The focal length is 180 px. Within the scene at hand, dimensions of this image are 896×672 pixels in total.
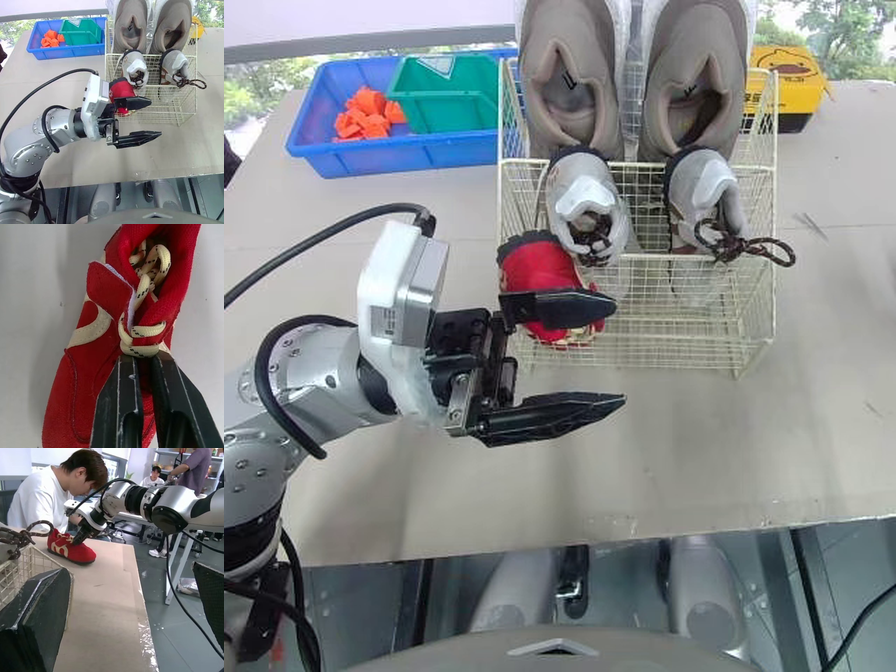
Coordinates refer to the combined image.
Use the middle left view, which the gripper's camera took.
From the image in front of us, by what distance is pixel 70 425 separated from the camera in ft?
0.32

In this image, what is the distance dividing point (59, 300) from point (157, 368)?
0.329 ft

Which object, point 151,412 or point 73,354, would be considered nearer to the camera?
point 151,412

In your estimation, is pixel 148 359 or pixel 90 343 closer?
pixel 148 359

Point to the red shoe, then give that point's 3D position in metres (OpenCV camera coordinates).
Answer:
[84,383], at (-0.016, 0.027, 0.104)

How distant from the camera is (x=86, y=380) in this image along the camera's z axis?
103mm

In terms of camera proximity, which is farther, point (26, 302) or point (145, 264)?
point (26, 302)

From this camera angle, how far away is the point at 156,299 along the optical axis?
3.44 inches

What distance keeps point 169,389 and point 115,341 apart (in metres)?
0.04

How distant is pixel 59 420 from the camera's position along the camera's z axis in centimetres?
10.5

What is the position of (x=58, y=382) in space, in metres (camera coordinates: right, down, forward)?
(-0.033, 0.029, 0.117)

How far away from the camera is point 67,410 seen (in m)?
0.10

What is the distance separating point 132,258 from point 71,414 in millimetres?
93

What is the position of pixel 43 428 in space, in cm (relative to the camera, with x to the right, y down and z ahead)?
(-4.3, 5.8, 11.7)

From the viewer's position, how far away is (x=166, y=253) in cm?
9.0

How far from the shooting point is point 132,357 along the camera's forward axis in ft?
0.25

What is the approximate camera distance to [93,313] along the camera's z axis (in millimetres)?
118
